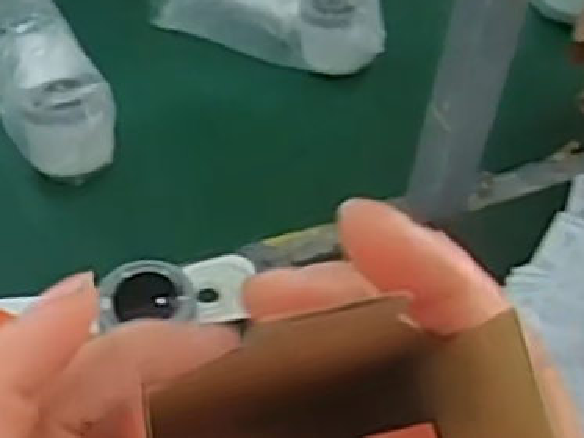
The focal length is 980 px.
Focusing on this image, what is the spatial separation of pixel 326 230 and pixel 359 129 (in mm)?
171

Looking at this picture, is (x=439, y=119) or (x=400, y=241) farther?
(x=439, y=119)

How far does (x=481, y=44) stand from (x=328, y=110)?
0.802ft

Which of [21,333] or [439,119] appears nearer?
[21,333]

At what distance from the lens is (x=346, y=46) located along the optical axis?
0.761 meters

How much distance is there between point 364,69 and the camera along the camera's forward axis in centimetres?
80.9

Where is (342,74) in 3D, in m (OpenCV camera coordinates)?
(0.038, -0.114, 0.786)

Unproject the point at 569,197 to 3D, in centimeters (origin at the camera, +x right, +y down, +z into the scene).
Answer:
(18.6, -1.4, 69.3)

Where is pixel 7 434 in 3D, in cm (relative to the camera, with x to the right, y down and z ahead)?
(-5.1, 3.9, 17.0)

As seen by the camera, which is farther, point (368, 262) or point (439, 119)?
point (439, 119)

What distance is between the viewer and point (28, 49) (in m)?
0.688

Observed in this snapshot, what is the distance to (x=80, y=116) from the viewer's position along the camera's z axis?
0.640 meters

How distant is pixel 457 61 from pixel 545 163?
17.3 cm

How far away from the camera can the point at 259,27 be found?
2.599ft

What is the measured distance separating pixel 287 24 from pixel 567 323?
32.8 cm

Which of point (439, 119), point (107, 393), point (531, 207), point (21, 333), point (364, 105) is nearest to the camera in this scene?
point (21, 333)

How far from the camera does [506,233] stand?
26.42 inches

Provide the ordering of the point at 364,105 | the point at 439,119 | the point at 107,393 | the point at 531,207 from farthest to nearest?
the point at 364,105
the point at 531,207
the point at 439,119
the point at 107,393

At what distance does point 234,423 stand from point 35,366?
0.528 ft

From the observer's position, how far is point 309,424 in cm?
32.1

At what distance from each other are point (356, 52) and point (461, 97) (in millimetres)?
169

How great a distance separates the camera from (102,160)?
0.687 m

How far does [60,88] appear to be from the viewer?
666 mm
